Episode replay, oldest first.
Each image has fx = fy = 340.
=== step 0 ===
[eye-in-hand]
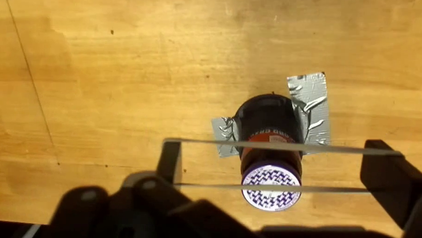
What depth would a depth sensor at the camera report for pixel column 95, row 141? It's roughly 0.558 m from the lens.
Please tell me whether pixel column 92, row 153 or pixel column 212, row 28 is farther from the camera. Pixel column 92, row 153 is farther.
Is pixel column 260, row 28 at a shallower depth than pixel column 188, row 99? yes
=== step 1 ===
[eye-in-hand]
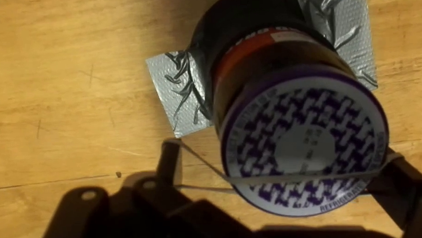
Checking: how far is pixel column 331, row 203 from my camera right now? Somewhere near 0.146 m.
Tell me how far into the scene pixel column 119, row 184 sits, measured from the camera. Its depth is about 0.307 m.
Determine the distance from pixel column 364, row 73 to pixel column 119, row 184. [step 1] I'd say 0.224 m.
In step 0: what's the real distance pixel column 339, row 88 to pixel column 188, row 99 approx 0.208 m
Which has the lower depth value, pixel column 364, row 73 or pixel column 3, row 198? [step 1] Pixel column 364, row 73.
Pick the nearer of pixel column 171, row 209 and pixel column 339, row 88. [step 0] Pixel column 171, row 209 is nearer.
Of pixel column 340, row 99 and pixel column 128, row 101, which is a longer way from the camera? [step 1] Pixel column 128, row 101, it's more distant.
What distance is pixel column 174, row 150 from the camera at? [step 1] It's 0.143 m away.
